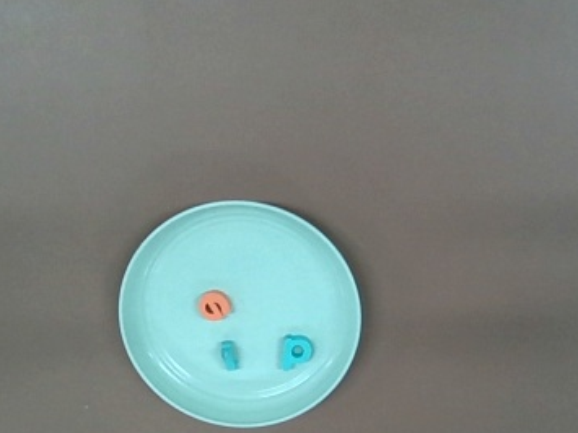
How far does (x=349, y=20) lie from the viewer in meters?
0.484

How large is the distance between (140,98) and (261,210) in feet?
0.417

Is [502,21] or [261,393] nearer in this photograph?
[502,21]

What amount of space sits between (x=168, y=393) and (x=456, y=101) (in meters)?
0.336

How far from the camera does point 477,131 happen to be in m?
0.496

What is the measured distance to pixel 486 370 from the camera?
0.535 meters

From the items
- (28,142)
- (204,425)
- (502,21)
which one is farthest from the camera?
(204,425)

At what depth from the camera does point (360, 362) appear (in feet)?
1.768

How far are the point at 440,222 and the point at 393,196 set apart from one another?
0.146 feet

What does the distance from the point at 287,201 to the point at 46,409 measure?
11.59 inches

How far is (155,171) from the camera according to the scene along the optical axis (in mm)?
514

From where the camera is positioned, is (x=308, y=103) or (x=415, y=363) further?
(x=415, y=363)

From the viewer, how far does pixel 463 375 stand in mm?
537

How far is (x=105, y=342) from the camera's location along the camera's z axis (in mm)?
547

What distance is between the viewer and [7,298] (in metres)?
0.542

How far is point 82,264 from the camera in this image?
1.747ft

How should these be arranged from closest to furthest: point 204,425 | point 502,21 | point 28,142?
point 502,21 → point 28,142 → point 204,425

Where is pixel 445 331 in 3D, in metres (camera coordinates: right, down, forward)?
(0.134, 0.098, 0.530)

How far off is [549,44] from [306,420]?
1.202 feet

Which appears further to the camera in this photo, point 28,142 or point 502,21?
point 28,142

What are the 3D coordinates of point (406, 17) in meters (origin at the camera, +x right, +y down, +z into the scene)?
(0.087, -0.146, 0.482)

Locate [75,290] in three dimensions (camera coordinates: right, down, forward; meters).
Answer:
(-0.182, 0.064, 0.538)

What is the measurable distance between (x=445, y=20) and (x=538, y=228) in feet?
0.586
